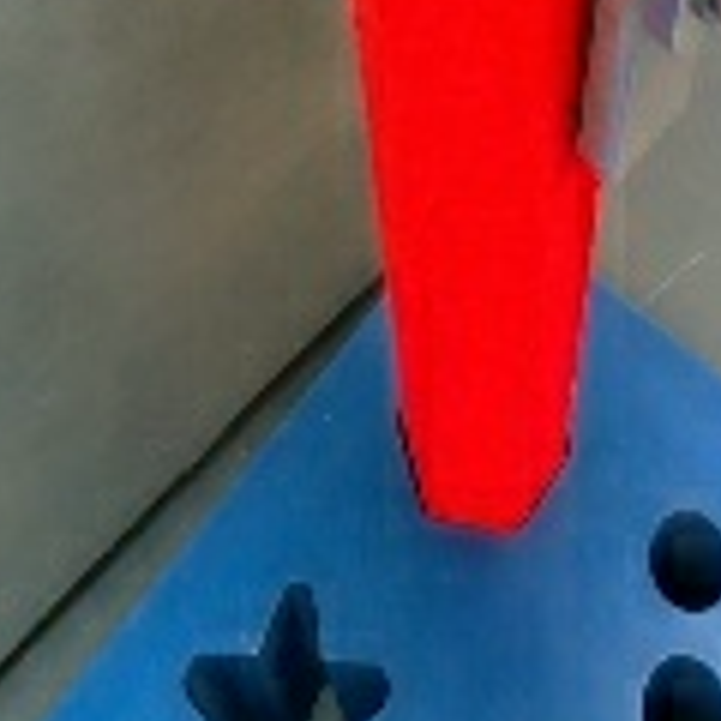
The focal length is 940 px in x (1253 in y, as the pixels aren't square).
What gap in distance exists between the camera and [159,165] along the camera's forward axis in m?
0.286

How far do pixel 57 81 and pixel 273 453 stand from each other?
0.345 ft

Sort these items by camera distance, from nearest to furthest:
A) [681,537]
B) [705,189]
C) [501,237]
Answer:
1. [501,237]
2. [681,537]
3. [705,189]

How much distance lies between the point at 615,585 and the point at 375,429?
2.59 inches

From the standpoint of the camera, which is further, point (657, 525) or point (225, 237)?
point (225, 237)

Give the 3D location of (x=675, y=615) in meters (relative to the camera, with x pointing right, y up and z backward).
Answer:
(0.072, -0.043, -0.213)

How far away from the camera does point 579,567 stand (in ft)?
0.723

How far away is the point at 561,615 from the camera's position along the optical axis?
217 millimetres

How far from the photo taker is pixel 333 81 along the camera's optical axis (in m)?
0.306

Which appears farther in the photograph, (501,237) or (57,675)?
(57,675)

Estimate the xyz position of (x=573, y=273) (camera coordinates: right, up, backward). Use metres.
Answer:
(0.037, 0.011, -0.160)

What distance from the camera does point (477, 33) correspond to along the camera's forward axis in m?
0.112

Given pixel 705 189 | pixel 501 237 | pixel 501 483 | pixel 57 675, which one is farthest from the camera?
pixel 705 189

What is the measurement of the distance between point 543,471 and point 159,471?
0.426 feet

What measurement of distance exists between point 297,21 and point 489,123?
0.624 ft

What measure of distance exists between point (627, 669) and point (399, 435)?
2.73 inches

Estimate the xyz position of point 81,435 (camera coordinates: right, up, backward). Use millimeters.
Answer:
(-79, -15, -284)

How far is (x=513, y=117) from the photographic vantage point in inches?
4.74

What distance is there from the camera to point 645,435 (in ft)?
0.756

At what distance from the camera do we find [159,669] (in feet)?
0.740

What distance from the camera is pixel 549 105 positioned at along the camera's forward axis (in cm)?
12.0

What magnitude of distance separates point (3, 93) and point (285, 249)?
0.291 ft
